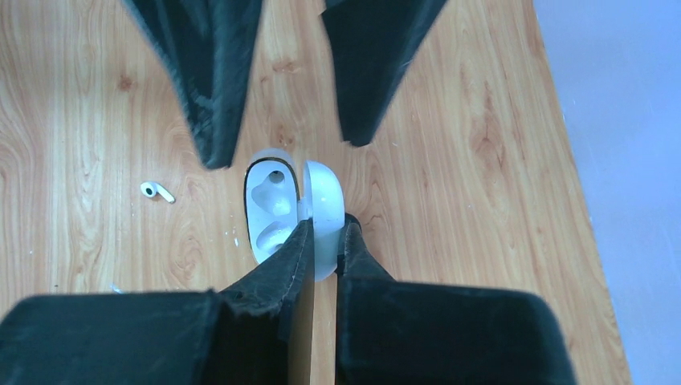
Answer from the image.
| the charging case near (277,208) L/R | left |
